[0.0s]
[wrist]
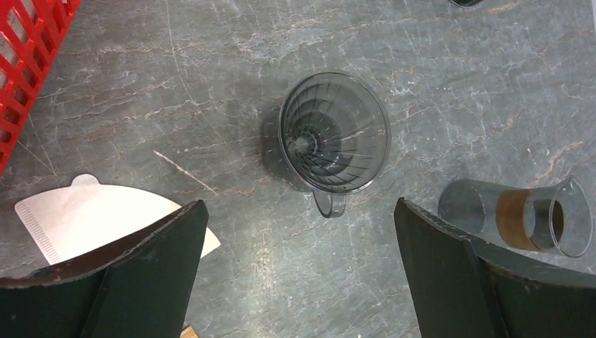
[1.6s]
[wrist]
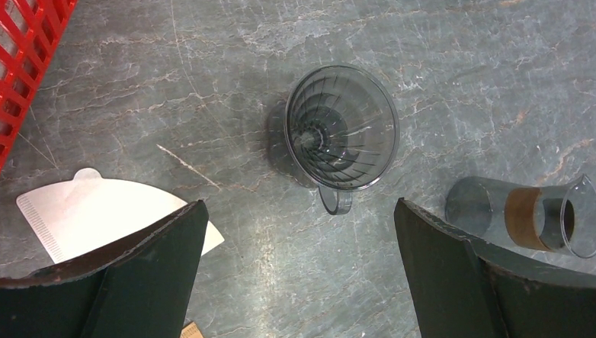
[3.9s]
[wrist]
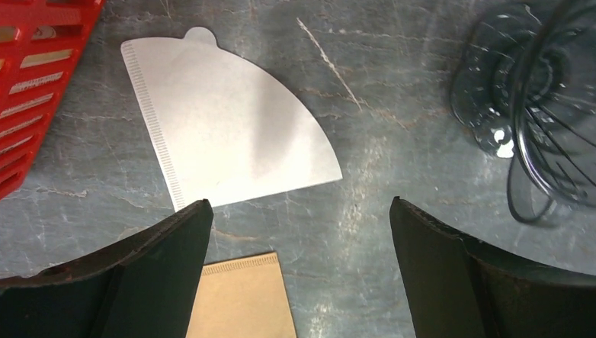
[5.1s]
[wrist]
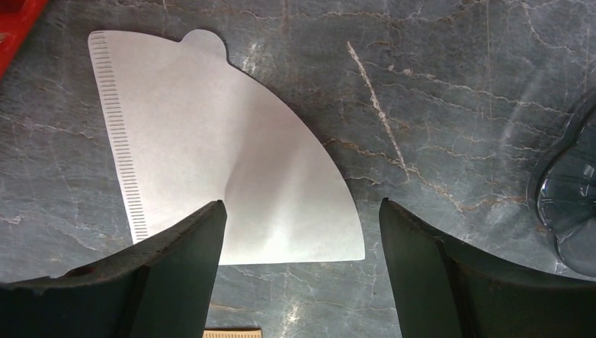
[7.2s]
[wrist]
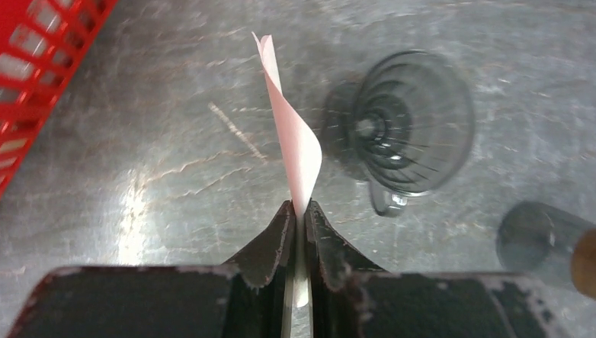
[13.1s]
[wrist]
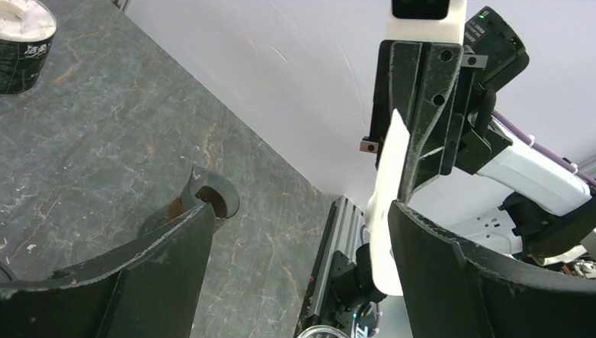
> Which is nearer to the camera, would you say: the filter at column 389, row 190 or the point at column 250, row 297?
The filter at column 389, row 190
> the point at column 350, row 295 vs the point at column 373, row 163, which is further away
The point at column 373, row 163
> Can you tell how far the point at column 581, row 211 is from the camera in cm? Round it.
Roughly 42 cm
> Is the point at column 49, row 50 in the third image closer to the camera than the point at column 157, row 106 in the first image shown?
Yes
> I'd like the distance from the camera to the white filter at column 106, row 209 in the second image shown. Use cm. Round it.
Roughly 27 cm
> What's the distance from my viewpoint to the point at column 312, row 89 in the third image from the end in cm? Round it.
Roughly 14 cm
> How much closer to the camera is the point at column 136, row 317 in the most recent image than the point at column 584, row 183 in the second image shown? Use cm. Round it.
24 cm
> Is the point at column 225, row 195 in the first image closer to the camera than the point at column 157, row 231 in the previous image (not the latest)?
No
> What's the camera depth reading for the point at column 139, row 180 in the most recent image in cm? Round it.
Roughly 51 cm
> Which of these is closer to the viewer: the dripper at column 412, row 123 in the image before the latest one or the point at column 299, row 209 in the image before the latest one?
The point at column 299, row 209 in the image before the latest one
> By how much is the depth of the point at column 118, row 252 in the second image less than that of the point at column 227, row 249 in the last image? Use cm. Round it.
45 cm
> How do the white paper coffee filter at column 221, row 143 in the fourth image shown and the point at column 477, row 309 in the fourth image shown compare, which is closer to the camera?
The point at column 477, row 309 in the fourth image shown
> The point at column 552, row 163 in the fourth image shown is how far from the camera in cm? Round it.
Roughly 14 cm
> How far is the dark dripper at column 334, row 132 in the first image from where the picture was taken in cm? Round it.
Roughly 33 cm
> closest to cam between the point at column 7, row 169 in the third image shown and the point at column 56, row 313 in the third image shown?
The point at column 56, row 313 in the third image shown
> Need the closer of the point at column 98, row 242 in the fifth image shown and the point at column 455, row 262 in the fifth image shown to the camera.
The point at column 98, row 242 in the fifth image shown
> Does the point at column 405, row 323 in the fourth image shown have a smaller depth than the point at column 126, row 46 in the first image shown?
Yes
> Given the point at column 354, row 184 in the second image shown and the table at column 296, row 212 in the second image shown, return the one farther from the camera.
The table at column 296, row 212 in the second image shown
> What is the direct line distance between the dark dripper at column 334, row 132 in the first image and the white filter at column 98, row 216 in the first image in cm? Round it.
Roughly 22 cm
